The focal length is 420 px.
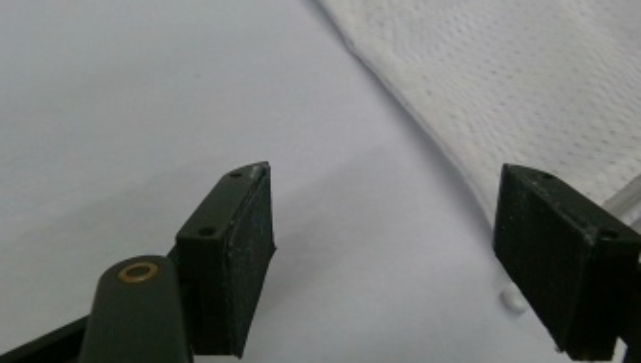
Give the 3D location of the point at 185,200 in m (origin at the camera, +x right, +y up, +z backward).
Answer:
(-0.044, -0.006, -0.140)

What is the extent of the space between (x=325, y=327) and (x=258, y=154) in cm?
6.4

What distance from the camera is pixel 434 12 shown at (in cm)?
20.6

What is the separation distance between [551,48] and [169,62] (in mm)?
191

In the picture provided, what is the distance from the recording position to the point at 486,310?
0.478ft

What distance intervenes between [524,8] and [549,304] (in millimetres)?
202

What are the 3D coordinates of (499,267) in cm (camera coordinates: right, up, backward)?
(6.8, -3.3, -15.3)

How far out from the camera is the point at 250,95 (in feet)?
0.530

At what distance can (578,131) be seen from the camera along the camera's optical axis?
194mm

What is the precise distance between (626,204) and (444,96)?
9.7cm

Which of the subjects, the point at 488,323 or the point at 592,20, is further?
the point at 592,20

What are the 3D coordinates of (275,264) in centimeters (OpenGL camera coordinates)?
(-1.5, -2.7, -13.8)

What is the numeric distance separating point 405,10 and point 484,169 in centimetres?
8.8

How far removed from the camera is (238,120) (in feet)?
0.512

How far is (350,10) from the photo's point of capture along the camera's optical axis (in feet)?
0.632

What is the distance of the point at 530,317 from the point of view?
148 mm

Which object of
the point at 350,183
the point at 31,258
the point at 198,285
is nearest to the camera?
the point at 198,285

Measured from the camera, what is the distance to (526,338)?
0.144 m

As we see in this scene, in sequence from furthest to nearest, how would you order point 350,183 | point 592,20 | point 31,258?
point 592,20 → point 350,183 → point 31,258

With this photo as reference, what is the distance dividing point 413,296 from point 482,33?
14.2cm

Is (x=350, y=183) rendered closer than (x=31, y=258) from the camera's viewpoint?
No

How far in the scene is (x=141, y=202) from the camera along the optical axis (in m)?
0.137

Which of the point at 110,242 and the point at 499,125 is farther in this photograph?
the point at 499,125
